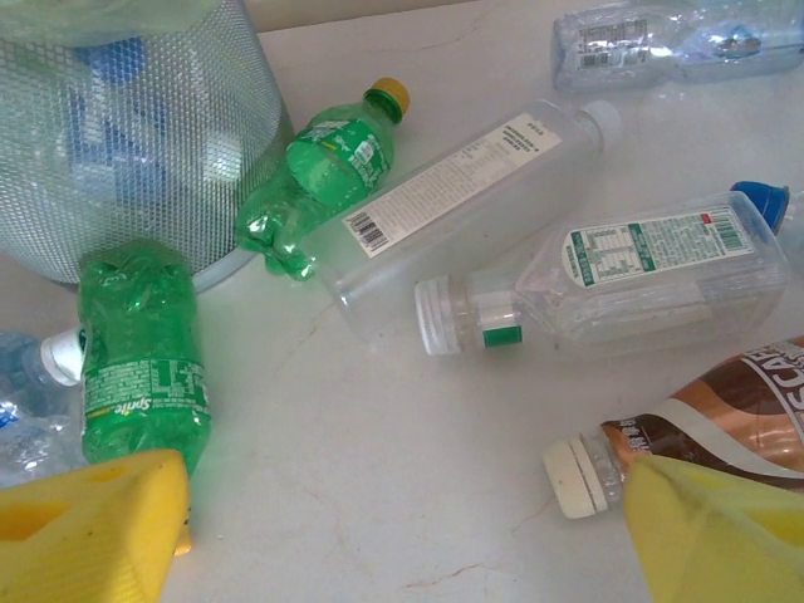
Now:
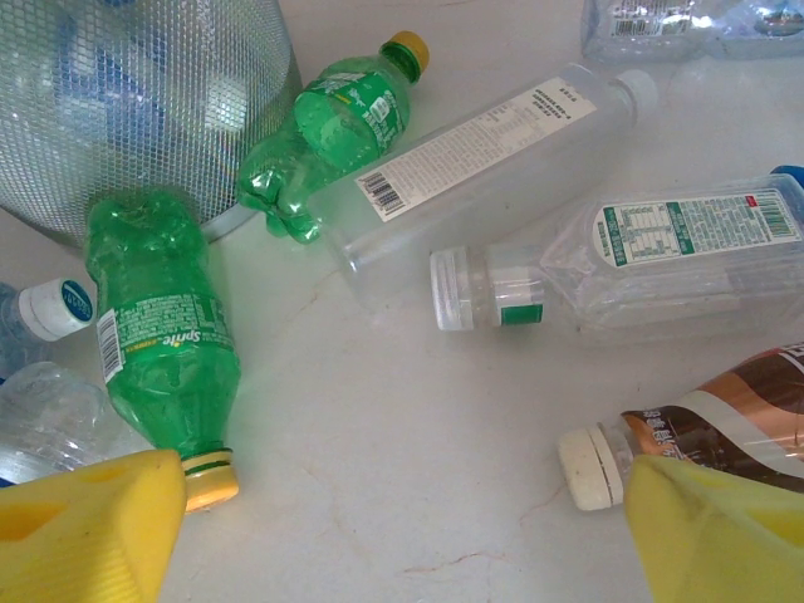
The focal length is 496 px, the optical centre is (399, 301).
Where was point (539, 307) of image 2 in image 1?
[518, 328]
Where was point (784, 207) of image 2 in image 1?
[736, 222]
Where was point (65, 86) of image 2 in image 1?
[78, 155]
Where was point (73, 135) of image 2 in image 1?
[85, 197]
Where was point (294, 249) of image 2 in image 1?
[292, 286]
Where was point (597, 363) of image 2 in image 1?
[580, 378]
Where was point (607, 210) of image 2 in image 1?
[574, 234]
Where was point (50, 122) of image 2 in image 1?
[65, 188]
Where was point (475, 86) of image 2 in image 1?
[455, 122]
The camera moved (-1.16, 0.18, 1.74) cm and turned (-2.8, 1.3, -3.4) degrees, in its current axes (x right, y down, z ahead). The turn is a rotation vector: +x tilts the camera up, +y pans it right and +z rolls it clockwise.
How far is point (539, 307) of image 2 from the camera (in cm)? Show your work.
Same point in image 1: (518, 328)
Lens distortion: small
With the camera's turn undone = (518, 328) rotated by (2.8, -1.3, 3.4) degrees = (505, 310)
Shift in x = 505 − 539 = -34 px
Pixels from centre = 505 − 399 = 106 px
Depth = (focal length × move right − pixels from centre × move ahead) / shift = (496 × (-1.16) − 106 × 1.74) / (-34) = (-575.36 − 184.44) / (-34) = -759.8 / (-34) = 22.3 cm
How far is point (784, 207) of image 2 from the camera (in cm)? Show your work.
Same point in image 1: (736, 222)
Lens distortion: small
With the camera's turn undone = (736, 222) rotated by (2.8, -1.3, 3.4) degrees = (727, 218)
Shift in x = 727 − 784 = -57 px
Pixels from centre = 727 − 399 = 328 px
Depth = (focal length × move right − pixels from centre × move ahead) / shift = (496 × (-1.16) − 328 × 1.74) / (-57) = (-575.36 − 570.72) / (-57) = -1146.08 / (-57) = 20.1 cm
